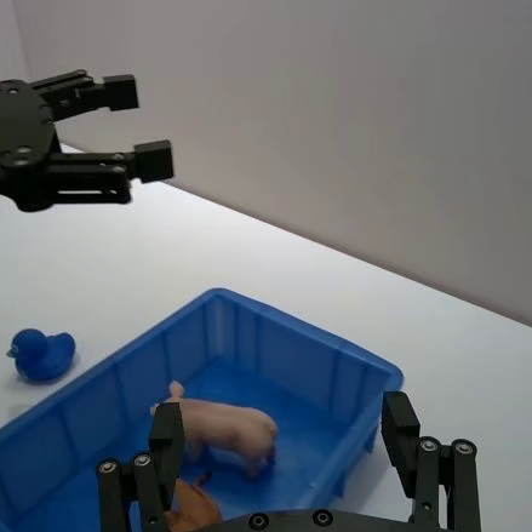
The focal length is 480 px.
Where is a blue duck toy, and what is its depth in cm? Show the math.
Position in the image: (43, 356)
Edge pixels: (36, 382), (43, 333)
Size in pixels = √((43 - 36)² + (382 - 333)²) = 49 px
Actual size ≈ 4.4 cm
Distance = focal length × actual size / size in pixels = 480 × 4.4 / 49 = 43.1 cm
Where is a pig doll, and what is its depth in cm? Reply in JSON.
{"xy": [244, 430], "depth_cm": 31.9}
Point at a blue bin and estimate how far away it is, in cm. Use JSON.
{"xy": [21, 491], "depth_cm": 30.3}
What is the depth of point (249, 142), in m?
0.648
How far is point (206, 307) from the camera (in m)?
0.403
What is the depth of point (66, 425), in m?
0.319
